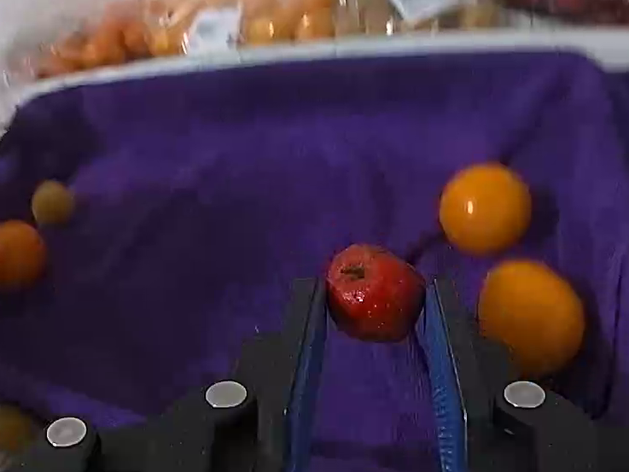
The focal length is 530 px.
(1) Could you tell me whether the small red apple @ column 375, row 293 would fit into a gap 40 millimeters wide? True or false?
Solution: True.
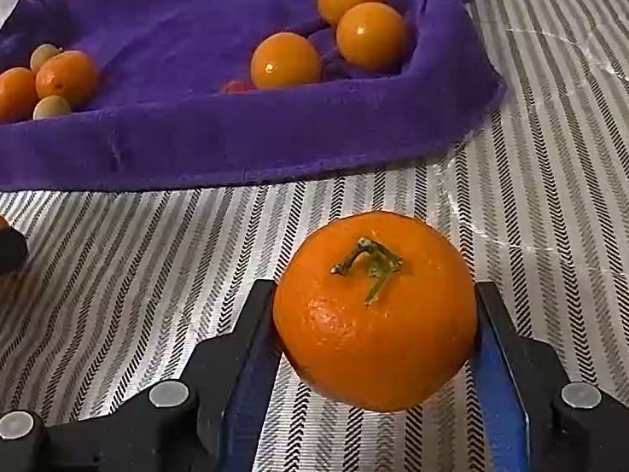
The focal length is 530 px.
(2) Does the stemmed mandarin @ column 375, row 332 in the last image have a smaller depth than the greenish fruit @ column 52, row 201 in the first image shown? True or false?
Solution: True.
